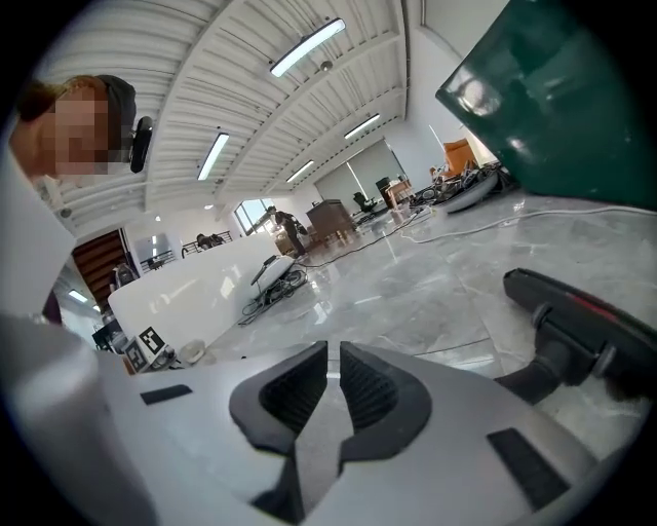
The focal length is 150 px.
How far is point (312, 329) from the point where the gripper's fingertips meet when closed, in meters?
0.35

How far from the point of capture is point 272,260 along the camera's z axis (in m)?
1.17

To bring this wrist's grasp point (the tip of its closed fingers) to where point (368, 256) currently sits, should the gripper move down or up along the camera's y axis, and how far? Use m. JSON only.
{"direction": "up", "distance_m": 0.103}

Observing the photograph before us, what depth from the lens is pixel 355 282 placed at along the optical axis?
1.992 ft

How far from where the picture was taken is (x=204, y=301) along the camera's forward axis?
845 mm

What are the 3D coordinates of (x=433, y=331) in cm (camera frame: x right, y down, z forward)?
(16.9, 10.8, 21.7)

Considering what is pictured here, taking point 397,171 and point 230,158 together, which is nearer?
point 230,158

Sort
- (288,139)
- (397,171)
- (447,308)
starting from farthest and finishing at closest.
(397,171) > (288,139) > (447,308)

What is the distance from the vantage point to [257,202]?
5.11 meters

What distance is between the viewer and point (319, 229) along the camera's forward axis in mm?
2769

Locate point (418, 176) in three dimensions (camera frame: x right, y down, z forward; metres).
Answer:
(2.910, -2.961, 4.357)

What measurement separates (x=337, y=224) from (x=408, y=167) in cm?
395.6

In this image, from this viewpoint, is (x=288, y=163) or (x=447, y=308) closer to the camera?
(x=447, y=308)

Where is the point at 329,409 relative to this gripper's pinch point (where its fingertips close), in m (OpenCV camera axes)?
(0.004, 0.158, 0.072)

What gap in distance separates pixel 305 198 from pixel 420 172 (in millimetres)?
4329

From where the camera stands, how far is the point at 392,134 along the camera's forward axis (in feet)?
13.59

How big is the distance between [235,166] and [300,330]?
164.87 inches

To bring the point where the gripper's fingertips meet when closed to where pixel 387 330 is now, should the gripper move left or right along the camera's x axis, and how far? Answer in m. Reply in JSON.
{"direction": "right", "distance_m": 0.118}

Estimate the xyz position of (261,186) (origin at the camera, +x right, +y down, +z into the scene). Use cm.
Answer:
(-243.4, -275.9, 484.2)

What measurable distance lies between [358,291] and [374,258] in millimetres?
307

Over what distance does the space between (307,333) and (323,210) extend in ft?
8.06

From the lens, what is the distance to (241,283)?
1.12m

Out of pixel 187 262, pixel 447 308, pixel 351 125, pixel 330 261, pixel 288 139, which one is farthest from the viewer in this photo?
pixel 351 125

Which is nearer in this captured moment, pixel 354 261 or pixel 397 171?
pixel 354 261

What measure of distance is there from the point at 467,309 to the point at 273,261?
115.6 centimetres

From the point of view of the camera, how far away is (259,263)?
132.4 centimetres

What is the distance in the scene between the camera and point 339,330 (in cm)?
36.3
